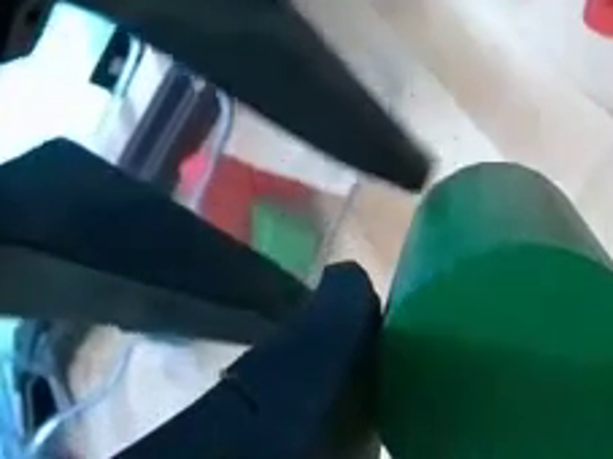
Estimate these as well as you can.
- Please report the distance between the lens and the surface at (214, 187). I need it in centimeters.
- 45 centimeters.
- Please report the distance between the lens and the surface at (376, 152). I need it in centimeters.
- 13 centimeters.
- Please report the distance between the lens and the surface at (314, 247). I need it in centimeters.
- 46 centimeters.
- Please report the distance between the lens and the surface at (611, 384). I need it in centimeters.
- 9 centimeters.
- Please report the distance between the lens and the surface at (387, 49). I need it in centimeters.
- 46 centimeters.
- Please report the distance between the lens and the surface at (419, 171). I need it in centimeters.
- 14 centimeters.
